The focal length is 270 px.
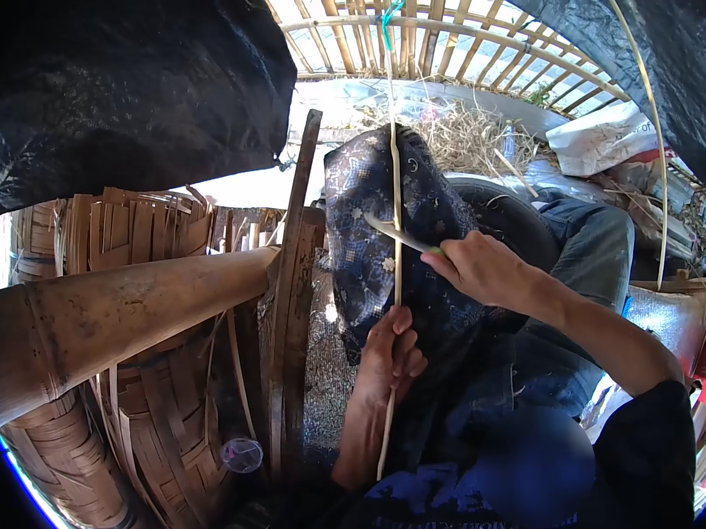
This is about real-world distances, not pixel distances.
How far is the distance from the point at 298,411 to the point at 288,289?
0.857 feet

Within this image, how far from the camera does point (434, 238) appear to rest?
0.328m

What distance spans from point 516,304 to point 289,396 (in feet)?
1.477

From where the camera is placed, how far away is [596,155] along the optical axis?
0.677m

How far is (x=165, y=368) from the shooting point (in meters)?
0.318

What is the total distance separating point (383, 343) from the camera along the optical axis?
0.281m

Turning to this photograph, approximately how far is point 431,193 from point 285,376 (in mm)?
420

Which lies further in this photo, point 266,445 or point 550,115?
point 550,115

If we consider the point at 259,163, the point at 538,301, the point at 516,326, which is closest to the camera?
the point at 538,301

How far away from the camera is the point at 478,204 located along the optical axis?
0.608m

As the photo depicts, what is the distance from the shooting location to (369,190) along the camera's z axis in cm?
35.7

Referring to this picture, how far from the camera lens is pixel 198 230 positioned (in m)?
0.411

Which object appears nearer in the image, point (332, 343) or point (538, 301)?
point (538, 301)

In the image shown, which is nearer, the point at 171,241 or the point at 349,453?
the point at 349,453

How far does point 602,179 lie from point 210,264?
1402mm

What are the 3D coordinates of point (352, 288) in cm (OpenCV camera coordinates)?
(-0.1, 3.2, 36.0)

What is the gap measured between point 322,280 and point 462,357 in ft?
0.875

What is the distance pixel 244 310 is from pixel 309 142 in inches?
13.86

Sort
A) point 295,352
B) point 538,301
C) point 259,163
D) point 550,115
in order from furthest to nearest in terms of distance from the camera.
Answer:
point 550,115 > point 259,163 > point 295,352 > point 538,301

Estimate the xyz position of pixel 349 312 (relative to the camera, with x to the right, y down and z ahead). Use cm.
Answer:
(-0.4, 6.5, 36.1)

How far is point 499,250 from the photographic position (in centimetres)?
27.2

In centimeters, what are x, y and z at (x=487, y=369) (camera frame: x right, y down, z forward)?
(16.6, 13.4, 29.2)

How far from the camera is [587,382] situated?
25.6 cm
